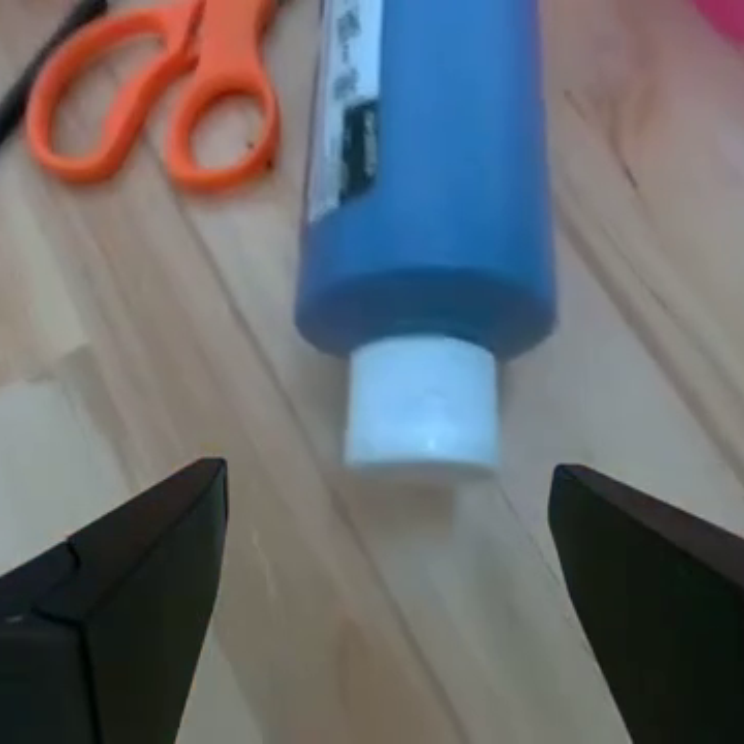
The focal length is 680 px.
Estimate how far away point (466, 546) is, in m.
0.14
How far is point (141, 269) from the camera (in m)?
0.17
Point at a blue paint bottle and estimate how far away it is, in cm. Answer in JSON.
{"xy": [426, 257], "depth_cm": 11.0}
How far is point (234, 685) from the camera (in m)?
0.13
